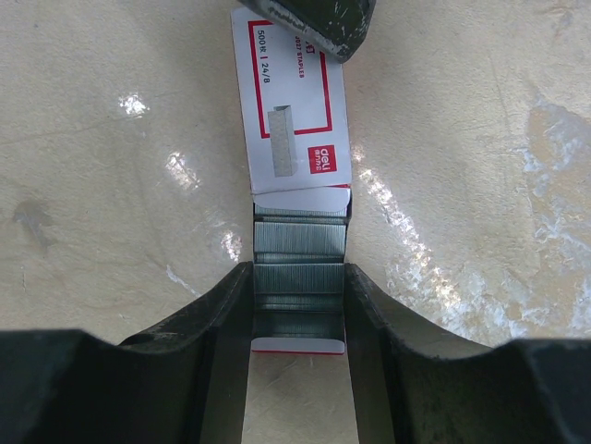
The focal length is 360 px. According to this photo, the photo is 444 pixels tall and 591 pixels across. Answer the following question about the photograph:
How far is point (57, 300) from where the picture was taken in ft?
0.509

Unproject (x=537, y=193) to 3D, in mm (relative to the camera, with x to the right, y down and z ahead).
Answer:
(97, -14, 149)

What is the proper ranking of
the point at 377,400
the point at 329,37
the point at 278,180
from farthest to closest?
the point at 278,180 > the point at 329,37 > the point at 377,400

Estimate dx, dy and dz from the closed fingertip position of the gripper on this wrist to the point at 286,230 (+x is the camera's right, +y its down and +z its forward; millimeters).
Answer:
(-5, -17, -11)

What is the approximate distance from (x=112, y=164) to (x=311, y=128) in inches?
3.31

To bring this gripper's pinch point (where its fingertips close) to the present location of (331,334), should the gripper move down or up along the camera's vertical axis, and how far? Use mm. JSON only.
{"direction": "down", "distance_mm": 25}

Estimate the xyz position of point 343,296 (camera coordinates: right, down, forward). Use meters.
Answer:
(0.015, 0.026, 0.137)

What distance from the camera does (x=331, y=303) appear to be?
0.142 metres

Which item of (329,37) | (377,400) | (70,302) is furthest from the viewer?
(70,302)

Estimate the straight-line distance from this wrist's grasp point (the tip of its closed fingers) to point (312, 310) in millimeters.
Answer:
17

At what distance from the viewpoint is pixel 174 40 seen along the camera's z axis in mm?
143

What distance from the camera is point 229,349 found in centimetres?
8.7

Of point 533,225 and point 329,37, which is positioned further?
point 533,225

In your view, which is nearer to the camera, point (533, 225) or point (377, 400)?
point (377, 400)

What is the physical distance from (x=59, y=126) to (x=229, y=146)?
70 millimetres

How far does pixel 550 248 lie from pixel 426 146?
6.9 centimetres

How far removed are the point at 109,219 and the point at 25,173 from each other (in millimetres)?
39

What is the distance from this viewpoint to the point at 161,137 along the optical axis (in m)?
0.147

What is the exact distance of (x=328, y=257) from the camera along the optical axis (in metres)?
0.140

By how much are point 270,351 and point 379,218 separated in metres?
0.070

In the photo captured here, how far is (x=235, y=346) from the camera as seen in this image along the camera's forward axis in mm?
95

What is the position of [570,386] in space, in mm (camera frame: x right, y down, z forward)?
(23, 14, 31)

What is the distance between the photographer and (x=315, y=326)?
0.143 m

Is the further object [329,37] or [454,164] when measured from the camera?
[454,164]

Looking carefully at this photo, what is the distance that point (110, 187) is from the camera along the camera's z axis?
149 millimetres

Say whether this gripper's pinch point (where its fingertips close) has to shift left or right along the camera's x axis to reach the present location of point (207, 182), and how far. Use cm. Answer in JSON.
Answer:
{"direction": "left", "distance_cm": 3.8}

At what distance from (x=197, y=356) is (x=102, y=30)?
0.141 m
